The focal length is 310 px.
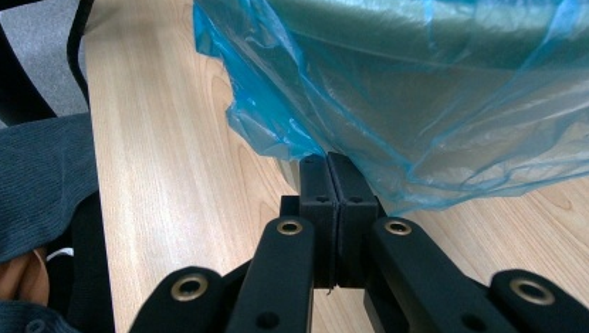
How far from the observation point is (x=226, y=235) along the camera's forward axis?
24.1 centimetres

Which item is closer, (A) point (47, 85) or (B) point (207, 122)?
(B) point (207, 122)

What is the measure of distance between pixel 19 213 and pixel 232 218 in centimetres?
18.5

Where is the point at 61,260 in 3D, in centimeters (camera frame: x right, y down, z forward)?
(-19.9, 8.0, 26.1)

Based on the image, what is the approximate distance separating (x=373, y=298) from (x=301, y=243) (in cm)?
2.3

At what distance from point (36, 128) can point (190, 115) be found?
0.163 meters

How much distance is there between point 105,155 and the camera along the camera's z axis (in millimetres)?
278

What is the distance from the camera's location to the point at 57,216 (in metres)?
0.271

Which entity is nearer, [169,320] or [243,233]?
[169,320]

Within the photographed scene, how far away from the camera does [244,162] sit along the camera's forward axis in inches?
10.62

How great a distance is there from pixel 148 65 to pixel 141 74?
0.50 inches

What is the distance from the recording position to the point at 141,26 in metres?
0.354

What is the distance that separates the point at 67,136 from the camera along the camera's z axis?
1.010ft

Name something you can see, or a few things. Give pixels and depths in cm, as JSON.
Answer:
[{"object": "dark sleeve", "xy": [37, 172], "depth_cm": 28.2}]

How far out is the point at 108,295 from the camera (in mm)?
242

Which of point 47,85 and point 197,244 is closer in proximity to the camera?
point 197,244

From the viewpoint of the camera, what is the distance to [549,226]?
23.5 cm

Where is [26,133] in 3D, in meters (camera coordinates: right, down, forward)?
(-0.266, -0.032, 0.302)
